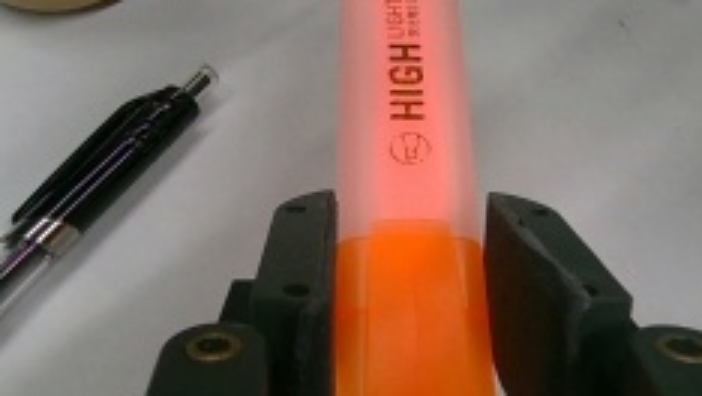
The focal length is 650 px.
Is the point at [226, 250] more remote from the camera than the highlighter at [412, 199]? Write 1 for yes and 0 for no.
1
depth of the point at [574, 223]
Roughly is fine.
It's roughly 18 cm from the lens.
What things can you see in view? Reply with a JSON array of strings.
["orange highlighter", "black pen with a clear barrel", "tan rounded object at the top left edge", "black gripper fingers", "pale work surface"]
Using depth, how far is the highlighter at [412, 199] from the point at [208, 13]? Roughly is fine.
Approximately 11 cm.
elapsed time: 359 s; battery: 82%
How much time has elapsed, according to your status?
359 seconds
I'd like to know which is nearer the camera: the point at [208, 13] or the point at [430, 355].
Closer: the point at [430, 355]
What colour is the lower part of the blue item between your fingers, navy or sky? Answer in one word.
Orange
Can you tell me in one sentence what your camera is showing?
An orange highlighter sits between my two black gripper fingers over a pale surface, with a black pen lying to the left and part of a tan rounded object at the top left edge.
